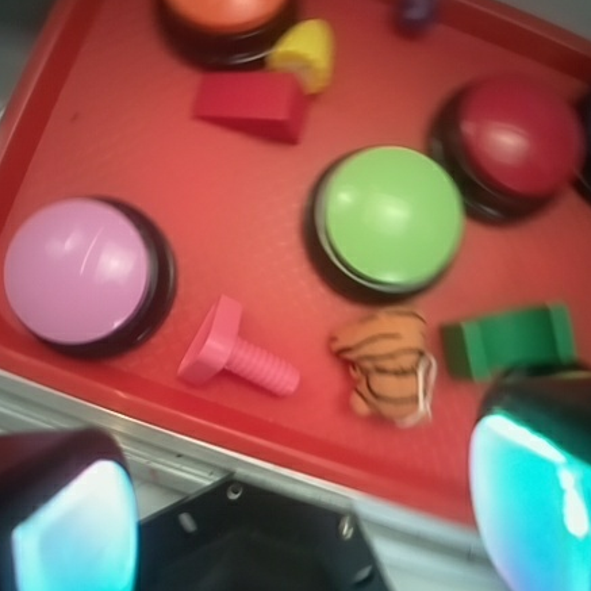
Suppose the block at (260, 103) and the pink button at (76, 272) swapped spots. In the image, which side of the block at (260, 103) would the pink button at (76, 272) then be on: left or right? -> right
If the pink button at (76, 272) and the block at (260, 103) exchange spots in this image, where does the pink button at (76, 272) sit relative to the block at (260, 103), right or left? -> right
